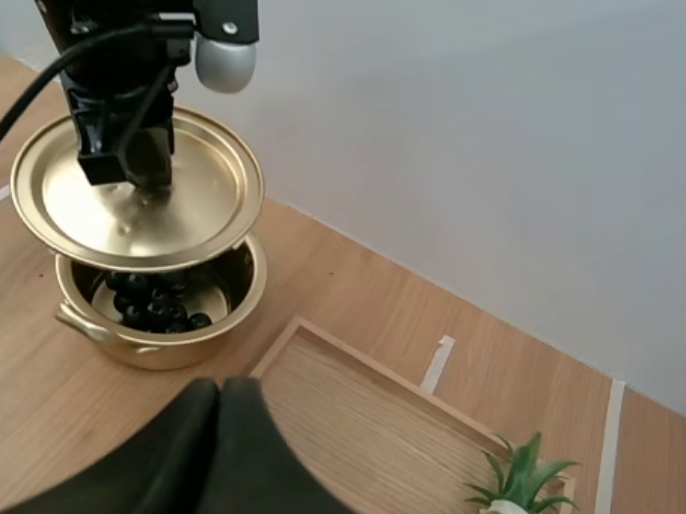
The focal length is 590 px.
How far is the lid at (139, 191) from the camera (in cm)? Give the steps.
Real size ~ 16.9 cm
Opposite edges: (13, 202), (263, 181)
Apparent size = sqrt((263 - 13)**2 + (202 - 181)**2) = 251 px
Depth = focal length * real size / apparent size = 590 * 16.9 / 251 = 39.7 cm
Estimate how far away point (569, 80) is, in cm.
43.9
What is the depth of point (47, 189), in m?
0.389
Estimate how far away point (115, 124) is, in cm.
29.7
